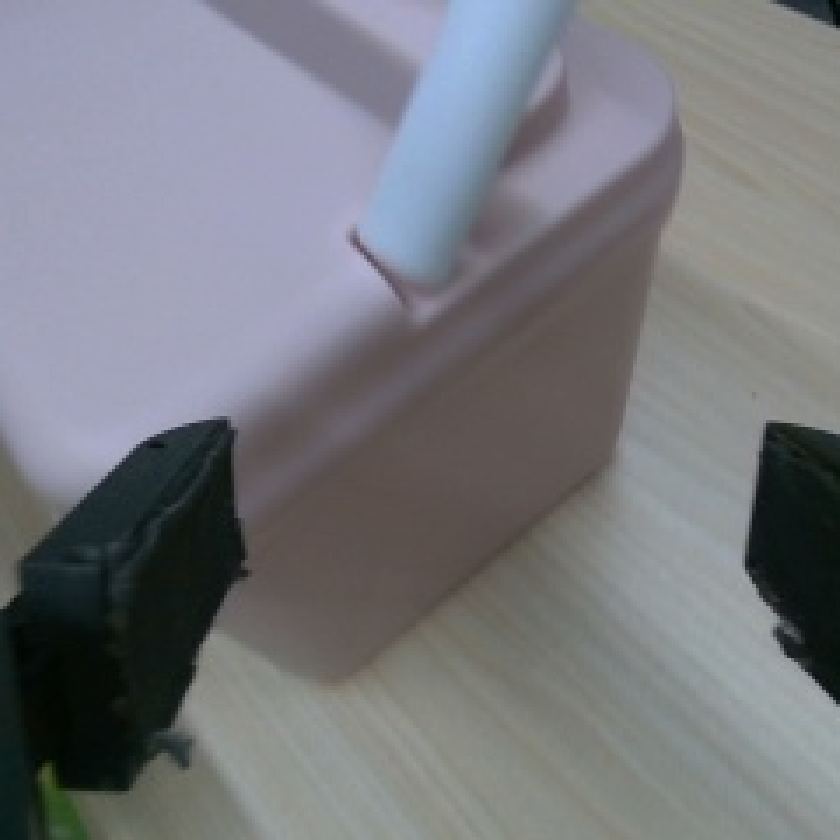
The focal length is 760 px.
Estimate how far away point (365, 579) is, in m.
0.21
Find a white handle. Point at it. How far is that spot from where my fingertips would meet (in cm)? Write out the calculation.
Where the fingertips would meet: pixel (485, 463), depth ≈ 11.2 cm
White handle: pixel (456, 166), depth ≈ 13.4 cm
Forward = object depth - fingertip depth = 13.4 - 11.2 = 2.2 cm
Right of the fingertips ≈ -0.3 cm
Down from the fingertips ≈ -5.1 cm
Total distance = √(forward² + right² + down²) = √(2.2² + (-0.3)² + (-5.1)²) = 5.6 cm
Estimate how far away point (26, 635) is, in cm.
6.6
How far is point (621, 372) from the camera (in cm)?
22.7
